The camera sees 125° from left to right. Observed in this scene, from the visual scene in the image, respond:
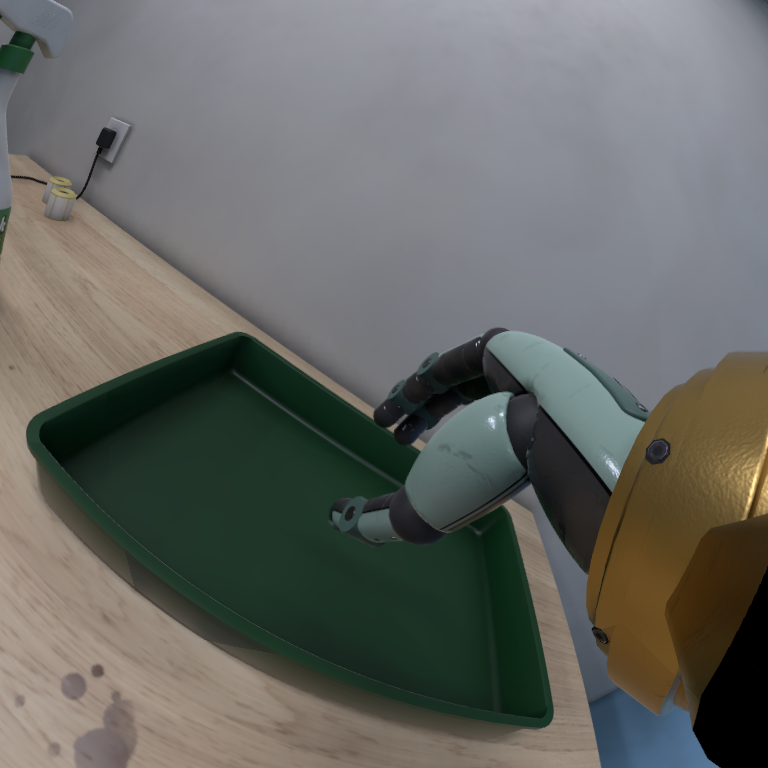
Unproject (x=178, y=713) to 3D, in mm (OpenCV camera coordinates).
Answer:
(-98, 157, 95)

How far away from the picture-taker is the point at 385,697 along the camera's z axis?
12.4 cm

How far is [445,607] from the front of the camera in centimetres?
26.1

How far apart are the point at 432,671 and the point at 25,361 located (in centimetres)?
39.8

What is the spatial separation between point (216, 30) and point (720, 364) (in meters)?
0.798

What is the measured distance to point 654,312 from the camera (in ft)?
1.400

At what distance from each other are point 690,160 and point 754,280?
251mm

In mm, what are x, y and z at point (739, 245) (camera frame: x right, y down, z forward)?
(623, -243, 357)

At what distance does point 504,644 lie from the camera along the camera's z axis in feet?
0.761

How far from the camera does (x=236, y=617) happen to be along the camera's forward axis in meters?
0.124

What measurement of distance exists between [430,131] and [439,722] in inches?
24.05

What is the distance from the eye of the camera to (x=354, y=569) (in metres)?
0.248

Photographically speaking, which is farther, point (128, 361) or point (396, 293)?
point (396, 293)

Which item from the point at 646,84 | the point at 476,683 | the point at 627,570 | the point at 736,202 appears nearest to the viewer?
the point at 627,570

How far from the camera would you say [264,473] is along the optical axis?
0.279 meters

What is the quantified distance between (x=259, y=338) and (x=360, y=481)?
26.5 centimetres

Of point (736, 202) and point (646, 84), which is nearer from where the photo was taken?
point (646, 84)

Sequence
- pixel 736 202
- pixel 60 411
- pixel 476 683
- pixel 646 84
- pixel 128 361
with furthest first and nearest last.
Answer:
pixel 736 202, pixel 646 84, pixel 128 361, pixel 476 683, pixel 60 411

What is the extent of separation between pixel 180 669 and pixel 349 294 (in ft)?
1.513

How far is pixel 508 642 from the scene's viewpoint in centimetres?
23.0

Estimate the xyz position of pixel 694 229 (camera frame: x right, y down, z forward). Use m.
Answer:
(0.499, -0.248, 0.372)

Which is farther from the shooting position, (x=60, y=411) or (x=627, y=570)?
(x=60, y=411)

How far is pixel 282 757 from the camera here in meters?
0.101
